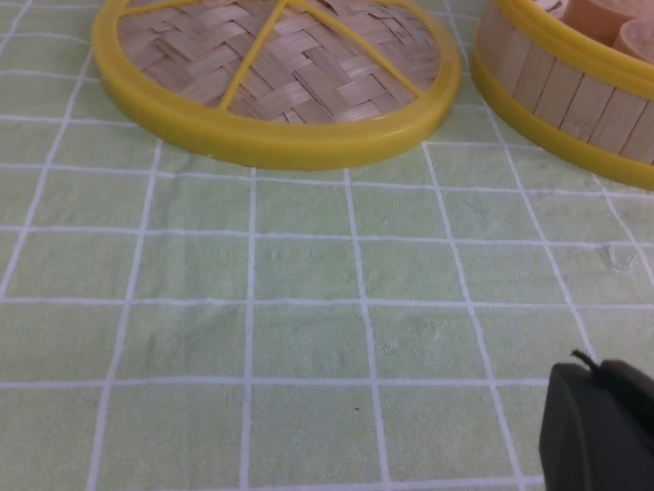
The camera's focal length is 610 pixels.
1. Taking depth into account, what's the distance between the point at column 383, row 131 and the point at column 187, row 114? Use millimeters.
About 100 millimeters
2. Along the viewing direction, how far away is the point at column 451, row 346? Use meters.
About 0.251 meters
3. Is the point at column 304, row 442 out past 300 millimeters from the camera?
No
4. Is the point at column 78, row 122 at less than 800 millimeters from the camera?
Yes
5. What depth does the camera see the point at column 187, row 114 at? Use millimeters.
About 308 millimeters
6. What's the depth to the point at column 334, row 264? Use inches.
About 10.8 inches
